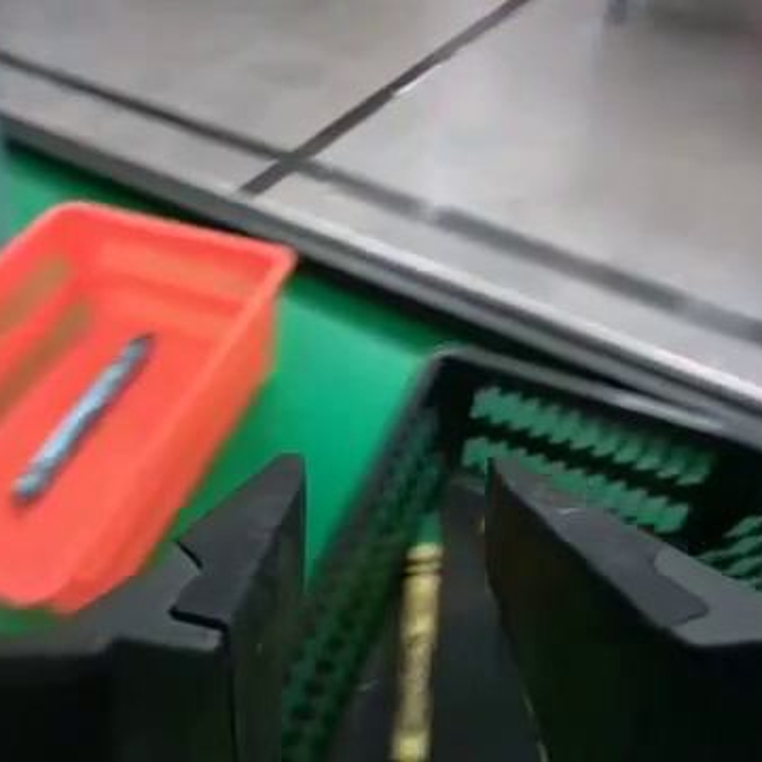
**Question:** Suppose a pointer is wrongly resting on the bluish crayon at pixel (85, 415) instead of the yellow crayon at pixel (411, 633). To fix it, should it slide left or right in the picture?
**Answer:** right

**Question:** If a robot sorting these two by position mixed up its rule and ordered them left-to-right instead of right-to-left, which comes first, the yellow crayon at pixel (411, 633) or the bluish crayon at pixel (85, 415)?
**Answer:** the bluish crayon

